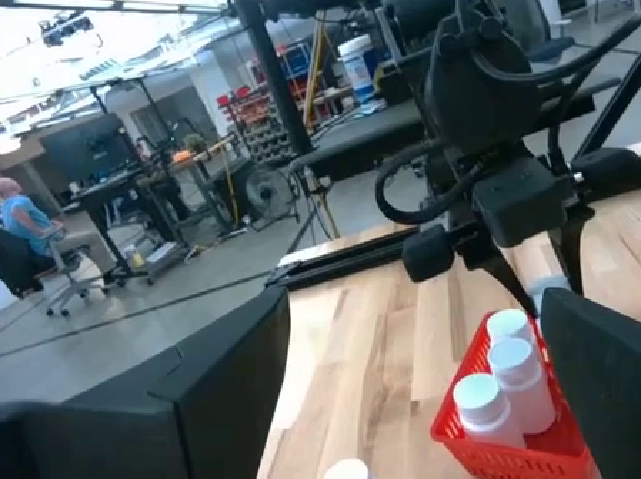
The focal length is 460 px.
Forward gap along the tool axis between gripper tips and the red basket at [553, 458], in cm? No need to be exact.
Approx. 13 cm
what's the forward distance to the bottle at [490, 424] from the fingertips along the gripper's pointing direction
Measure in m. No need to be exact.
Approx. 0.17 m
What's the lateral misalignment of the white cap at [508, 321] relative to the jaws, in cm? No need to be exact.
10 cm right
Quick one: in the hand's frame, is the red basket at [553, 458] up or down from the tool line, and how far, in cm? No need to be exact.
19 cm down
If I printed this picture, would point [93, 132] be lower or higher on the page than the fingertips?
Higher
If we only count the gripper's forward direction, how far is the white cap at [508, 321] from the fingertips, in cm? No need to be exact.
Approx. 25 cm
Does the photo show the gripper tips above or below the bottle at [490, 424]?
Above
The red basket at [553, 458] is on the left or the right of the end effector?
Right
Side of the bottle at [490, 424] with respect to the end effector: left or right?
Right
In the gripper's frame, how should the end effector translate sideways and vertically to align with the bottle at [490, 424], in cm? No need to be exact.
7 cm right, then 19 cm down
